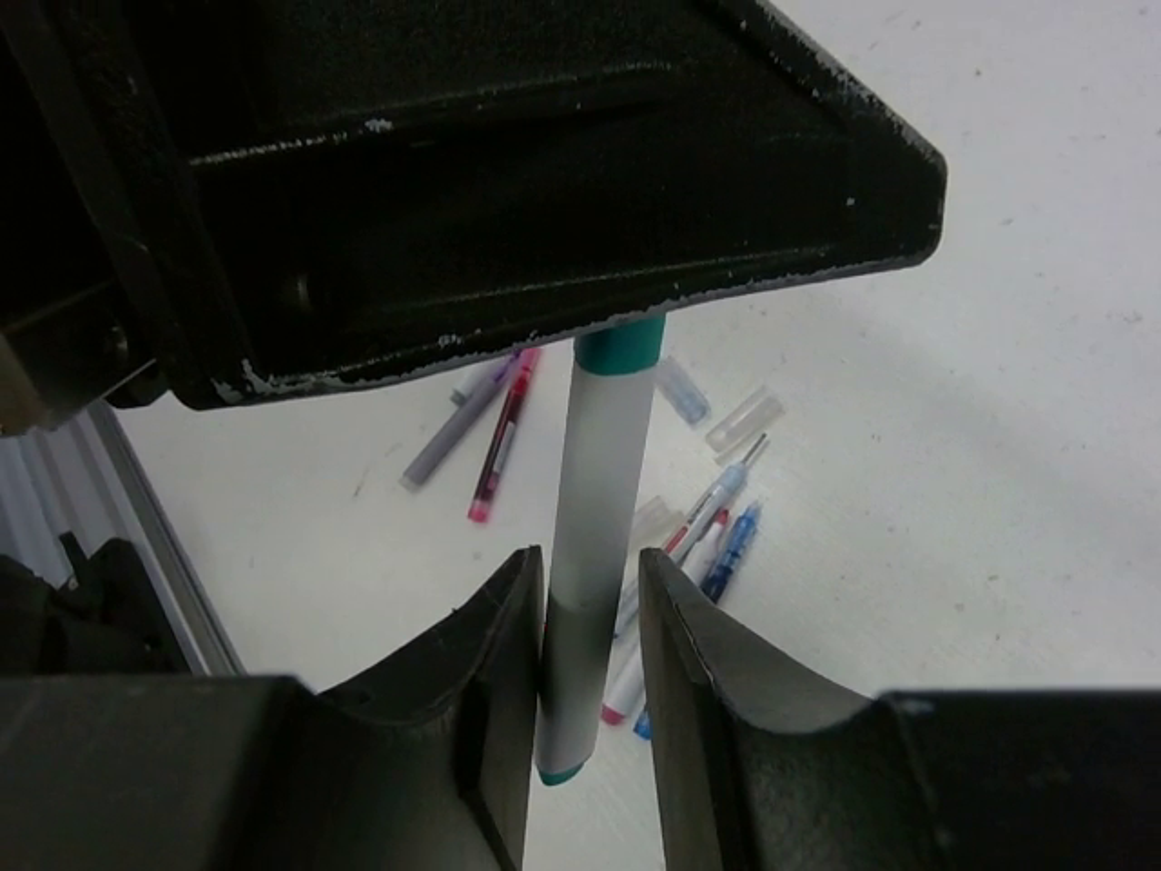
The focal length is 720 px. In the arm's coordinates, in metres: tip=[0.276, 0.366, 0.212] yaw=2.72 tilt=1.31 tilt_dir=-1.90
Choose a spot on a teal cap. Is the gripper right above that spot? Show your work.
Teal cap: pixel (623, 345)
Where the gripper would land: (588, 532)
Gap right in the image ≈ 0.025 m
Gap up in the image ≈ 0.007 m
Image right, in the arm's axes = (cos(yaw), sin(yaw)) = (cos(2.72), sin(2.72)) = (-0.912, 0.409)
Image up, in the arm's axes = (-sin(yaw), cos(yaw)) = (-0.409, -0.912)
Move = gap right × image right + gap up × image up = 0.025 × (-0.912, 0.409) + 0.007 × (-0.409, -0.912) = (-0.026, 0.004) m
New position = tip + move = (0.276, 0.366) + (-0.026, 0.004) = (0.250, 0.370) m
Distance to move = √((-0.026)² + 0.004²) = 0.026 m
Lined up (within 0.02 m)? 0.026 ≥ 0.02, so no
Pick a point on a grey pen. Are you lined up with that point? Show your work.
Grey pen: pixel (452, 432)
Where the gripper would land: (588, 532)
Gap right in the image ≈ -0.155 m
Gap up in the image ≈ 0.130 m
Image right, in the arm's axes = (cos(yaw), sin(yaw)) = (cos(2.72), sin(2.72)) = (-0.912, 0.409)
Image up, in the arm's axes = (-sin(yaw), cos(yaw)) = (-0.409, -0.912)
Move = gap right × image right + gap up × image up = -0.155 × (-0.912, 0.409) + 0.130 × (-0.409, -0.912) = (0.088, -0.182) m
New position = tip + move = (0.276, 0.366) + (0.088, -0.182) = (0.364, 0.184) m
Distance to move = √(0.088² + (-0.182)²) = 0.202 m
Lined up (within 0.02 m)? 0.202 ≥ 0.02, so no
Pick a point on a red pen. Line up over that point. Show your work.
Red pen: pixel (503, 432)
Where the gripper would land: (588, 532)
Gap right in the image ≈ -0.122 m
Gap up in the image ≈ 0.125 m
Image right, in the arm's axes = (cos(yaw), sin(yaw)) = (cos(2.72), sin(2.72)) = (-0.912, 0.409)
Image up, in the arm's axes = (-sin(yaw), cos(yaw)) = (-0.409, -0.912)
Move = gap right × image right + gap up × image up = -0.122 × (-0.912, 0.409) + 0.125 × (-0.409, -0.912) = (0.060, -0.164) m
New position = tip + move = (0.276, 0.366) + (0.060, -0.164) = (0.336, 0.202) m
Distance to move = √(0.060² + (-0.164)²) = 0.175 m
Already lined up (within 0.02 m)? 0.175 ≥ 0.02, so no
